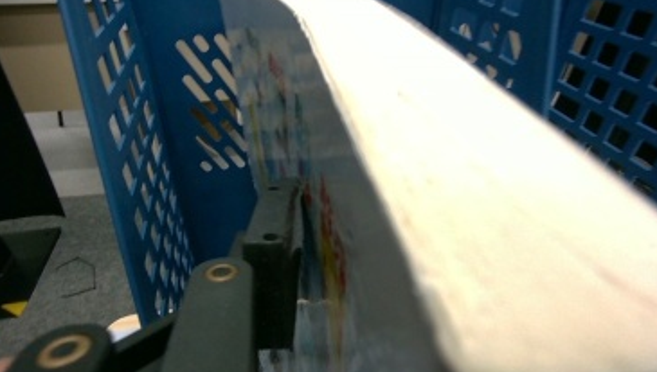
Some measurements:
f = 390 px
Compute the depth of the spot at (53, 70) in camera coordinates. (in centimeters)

Approximately 123.6 cm.

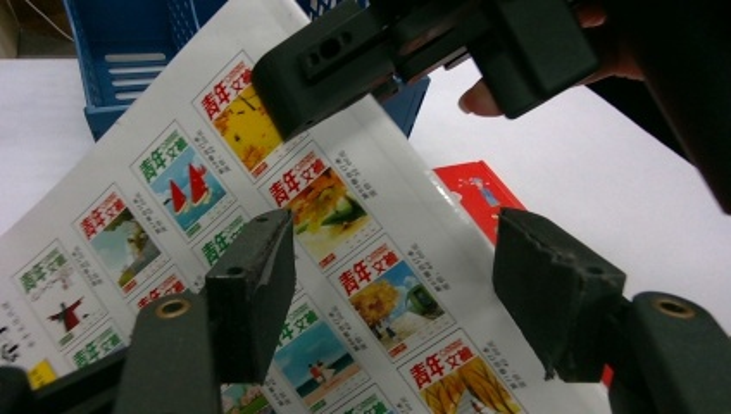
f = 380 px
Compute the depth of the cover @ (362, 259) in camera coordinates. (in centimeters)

Approximately 12.3 cm.

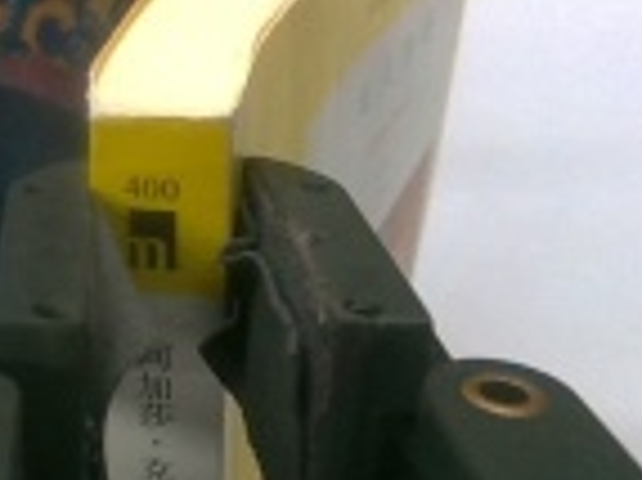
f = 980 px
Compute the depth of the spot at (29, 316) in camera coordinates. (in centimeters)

Approximately 7.4 cm.

